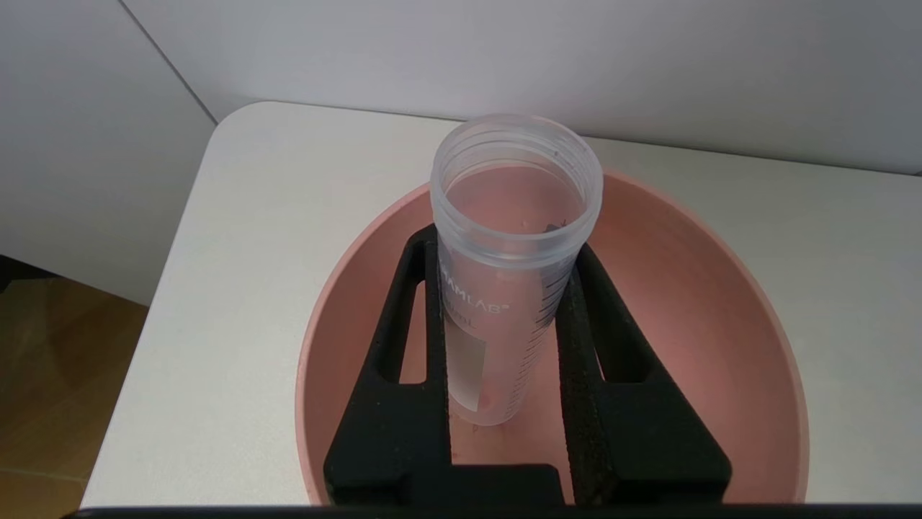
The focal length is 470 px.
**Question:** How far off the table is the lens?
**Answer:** 22 cm.

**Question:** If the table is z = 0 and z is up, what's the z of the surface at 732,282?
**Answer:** 8 cm.

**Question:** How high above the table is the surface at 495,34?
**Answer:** 7 cm.

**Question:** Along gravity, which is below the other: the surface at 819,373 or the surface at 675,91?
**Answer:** The surface at 819,373.

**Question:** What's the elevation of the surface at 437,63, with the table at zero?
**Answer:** 4 cm.

